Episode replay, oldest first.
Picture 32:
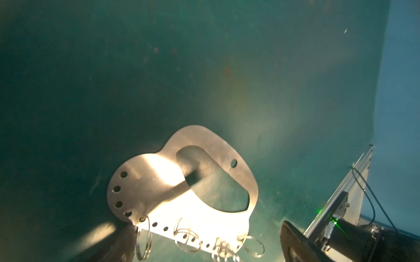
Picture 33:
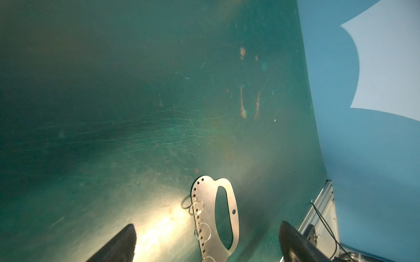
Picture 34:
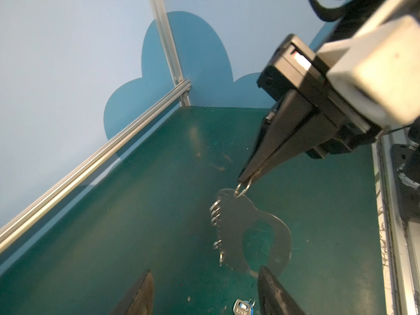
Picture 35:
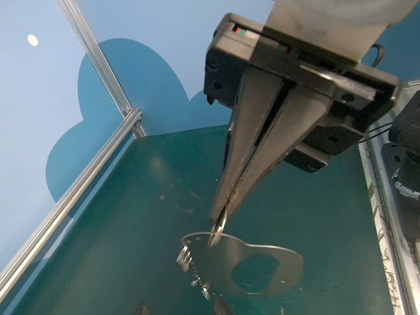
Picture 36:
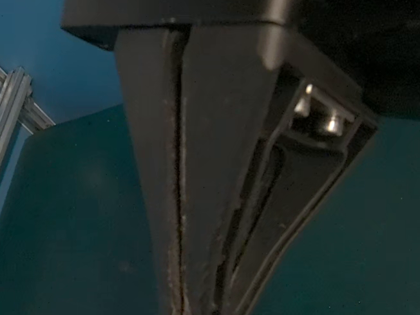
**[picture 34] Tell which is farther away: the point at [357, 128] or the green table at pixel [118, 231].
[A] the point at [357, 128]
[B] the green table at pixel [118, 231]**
B

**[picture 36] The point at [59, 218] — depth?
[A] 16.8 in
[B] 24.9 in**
B

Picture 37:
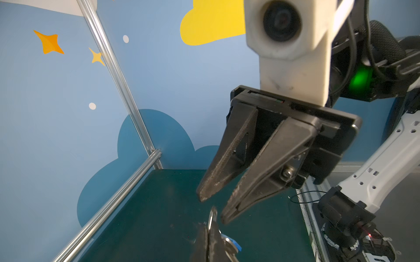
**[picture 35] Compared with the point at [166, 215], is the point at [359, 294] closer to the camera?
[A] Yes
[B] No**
A

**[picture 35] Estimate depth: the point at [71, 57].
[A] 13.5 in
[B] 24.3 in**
B

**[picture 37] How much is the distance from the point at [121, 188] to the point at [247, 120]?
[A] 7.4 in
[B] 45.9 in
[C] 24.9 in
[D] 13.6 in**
C

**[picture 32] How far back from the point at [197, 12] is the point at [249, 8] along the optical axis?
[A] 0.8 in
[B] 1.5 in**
A

